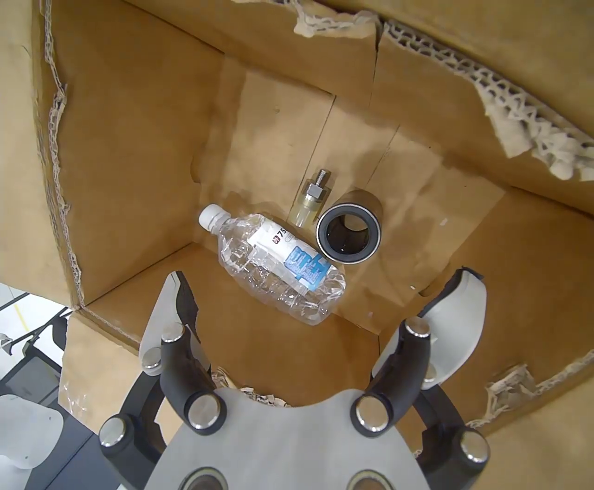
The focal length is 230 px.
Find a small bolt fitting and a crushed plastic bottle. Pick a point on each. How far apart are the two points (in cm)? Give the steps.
Small bolt fitting: at (313, 194), depth ≈ 22.6 cm
Crushed plastic bottle: at (279, 264), depth ≈ 24.8 cm
Offset across the image ≈ 8.1 cm
Depth offset = 24.8 - 22.6 = 2.2 cm
Straight-line distance = √(offset across the image² + depth offset²) = √(8.1² + 2.2²) = 8.4 cm
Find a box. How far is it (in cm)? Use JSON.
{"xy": [116, 186], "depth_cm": 17.0}
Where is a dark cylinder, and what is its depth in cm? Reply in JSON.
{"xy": [350, 234], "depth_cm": 21.2}
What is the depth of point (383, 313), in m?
0.283
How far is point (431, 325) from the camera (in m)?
0.076
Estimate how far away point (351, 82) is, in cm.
12.9
